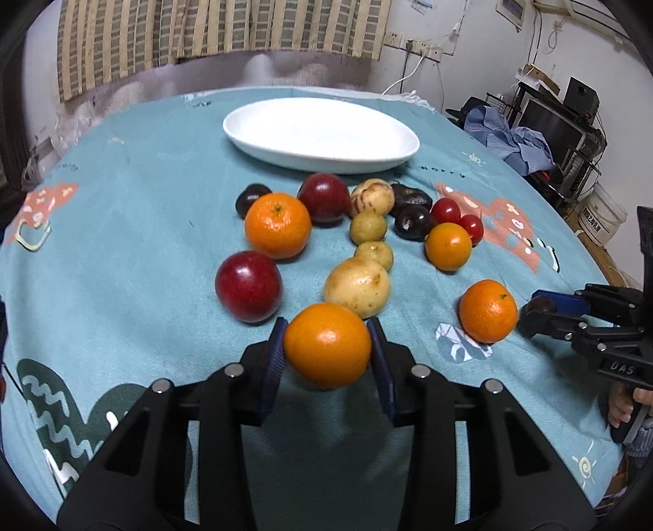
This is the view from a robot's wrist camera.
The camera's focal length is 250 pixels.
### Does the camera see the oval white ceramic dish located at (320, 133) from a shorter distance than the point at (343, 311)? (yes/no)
no

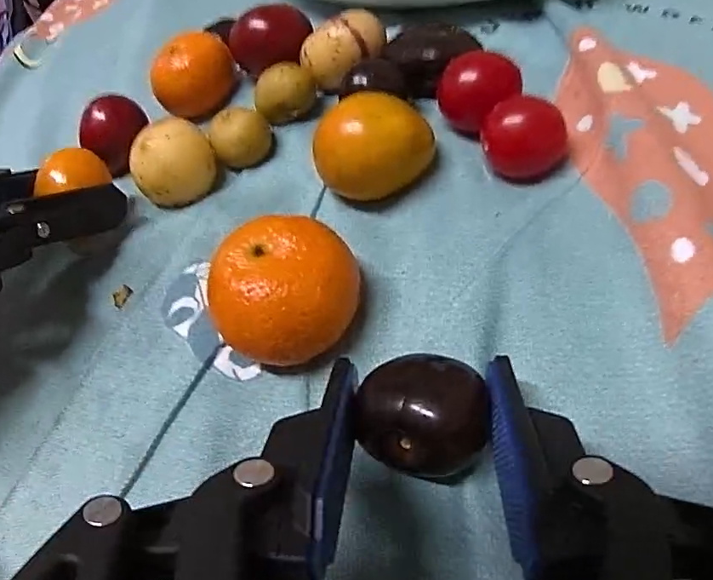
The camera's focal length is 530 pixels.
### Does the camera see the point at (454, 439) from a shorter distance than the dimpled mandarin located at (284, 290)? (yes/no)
yes

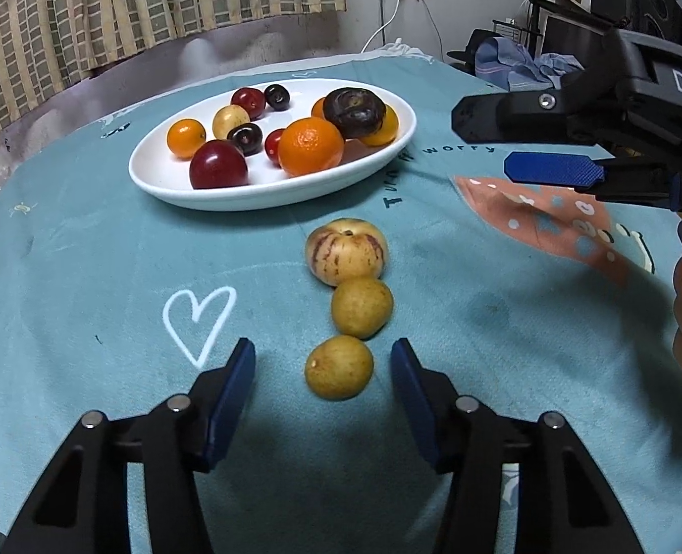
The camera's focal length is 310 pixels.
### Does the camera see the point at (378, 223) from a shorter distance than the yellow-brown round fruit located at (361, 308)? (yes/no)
no

